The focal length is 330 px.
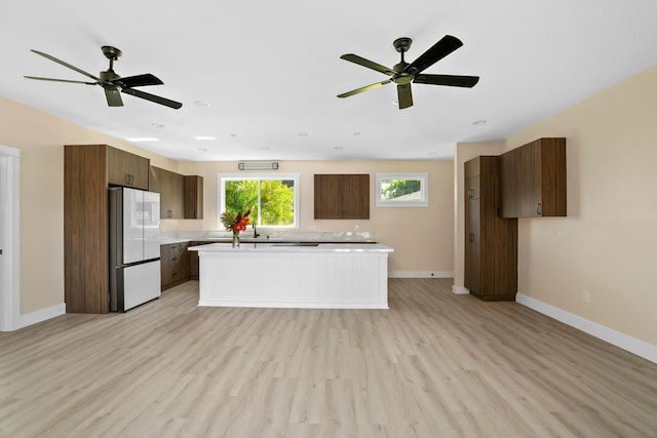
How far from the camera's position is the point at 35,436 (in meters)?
1.87

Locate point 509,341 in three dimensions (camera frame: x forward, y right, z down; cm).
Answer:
(338, 188, 127)

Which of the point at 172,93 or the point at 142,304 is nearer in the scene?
the point at 172,93

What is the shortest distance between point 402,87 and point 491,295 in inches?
150

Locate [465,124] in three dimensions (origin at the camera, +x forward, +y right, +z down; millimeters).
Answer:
(4609, 1941, -1338)

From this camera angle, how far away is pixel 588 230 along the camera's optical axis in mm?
3676

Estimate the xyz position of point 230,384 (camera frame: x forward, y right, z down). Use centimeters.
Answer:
(247, -74, 125)

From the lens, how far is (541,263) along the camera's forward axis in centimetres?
452

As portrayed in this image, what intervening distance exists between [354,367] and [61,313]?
3996 mm

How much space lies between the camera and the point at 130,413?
6.84 feet

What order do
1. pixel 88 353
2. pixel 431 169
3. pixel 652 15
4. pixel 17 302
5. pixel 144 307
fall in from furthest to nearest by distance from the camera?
pixel 431 169, pixel 144 307, pixel 17 302, pixel 88 353, pixel 652 15

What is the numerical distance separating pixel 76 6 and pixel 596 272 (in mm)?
5171

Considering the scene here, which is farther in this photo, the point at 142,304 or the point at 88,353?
the point at 142,304

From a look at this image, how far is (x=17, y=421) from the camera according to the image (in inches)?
79.2

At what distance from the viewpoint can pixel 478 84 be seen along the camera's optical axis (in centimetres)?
327

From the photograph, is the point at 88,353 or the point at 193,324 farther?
the point at 193,324

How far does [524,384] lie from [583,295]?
196 centimetres

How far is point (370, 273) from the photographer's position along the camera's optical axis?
15.1 feet

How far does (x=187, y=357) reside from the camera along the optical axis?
295cm

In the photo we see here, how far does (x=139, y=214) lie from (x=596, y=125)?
19.3ft

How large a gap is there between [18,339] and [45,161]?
2.11 metres

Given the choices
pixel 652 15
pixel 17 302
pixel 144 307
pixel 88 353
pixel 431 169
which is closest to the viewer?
pixel 652 15

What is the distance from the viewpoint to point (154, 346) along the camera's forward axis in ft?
10.6
